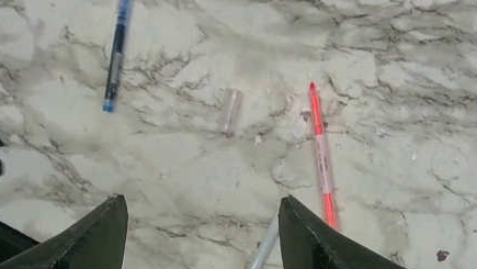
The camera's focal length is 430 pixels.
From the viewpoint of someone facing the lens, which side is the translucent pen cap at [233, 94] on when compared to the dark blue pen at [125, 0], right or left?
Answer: left
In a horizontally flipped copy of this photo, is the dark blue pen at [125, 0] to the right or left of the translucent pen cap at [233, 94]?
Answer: right
